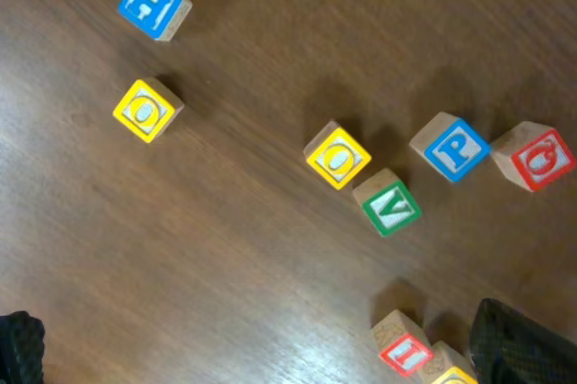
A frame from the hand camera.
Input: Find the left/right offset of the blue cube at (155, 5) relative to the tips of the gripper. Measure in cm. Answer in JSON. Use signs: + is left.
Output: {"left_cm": 5.2}
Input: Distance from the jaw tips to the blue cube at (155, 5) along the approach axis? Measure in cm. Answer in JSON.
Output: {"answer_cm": 19.4}
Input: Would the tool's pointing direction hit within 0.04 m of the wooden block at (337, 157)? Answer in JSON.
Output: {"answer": false}
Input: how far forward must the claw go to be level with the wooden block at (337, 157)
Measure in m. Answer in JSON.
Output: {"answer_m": 0.173}
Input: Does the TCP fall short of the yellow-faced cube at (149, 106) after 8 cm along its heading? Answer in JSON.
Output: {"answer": true}
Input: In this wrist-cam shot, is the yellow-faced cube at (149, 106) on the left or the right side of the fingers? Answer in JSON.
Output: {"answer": "left"}
